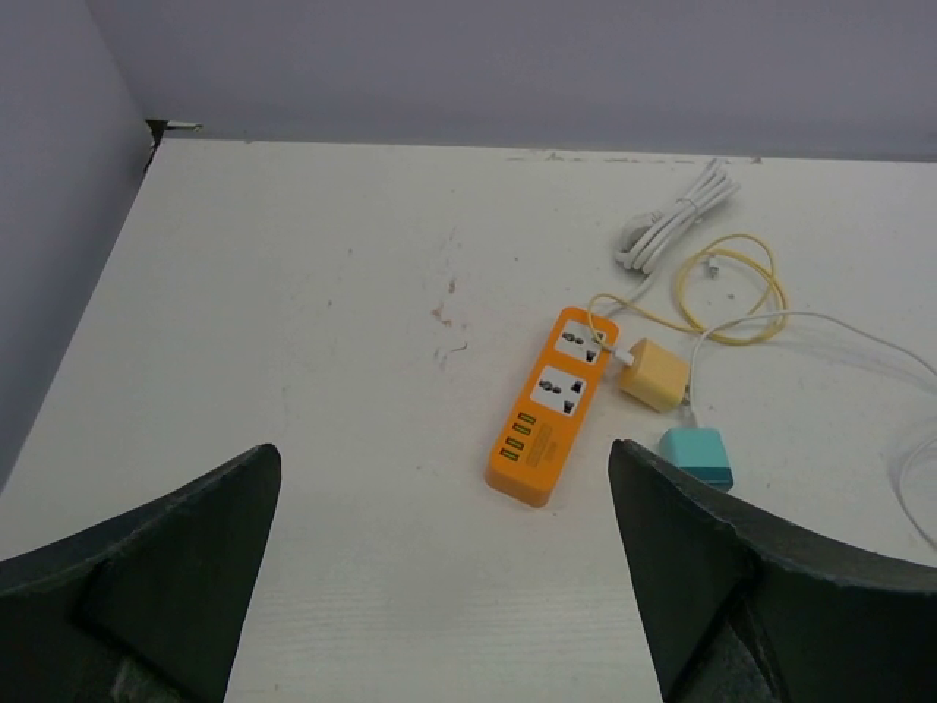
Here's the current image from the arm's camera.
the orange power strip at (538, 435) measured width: 4.8 cm
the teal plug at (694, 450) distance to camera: 40.2 cm
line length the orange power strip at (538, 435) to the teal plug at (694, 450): 11.2 cm
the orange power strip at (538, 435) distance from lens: 39.8 cm
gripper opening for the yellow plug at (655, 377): 4.5 cm
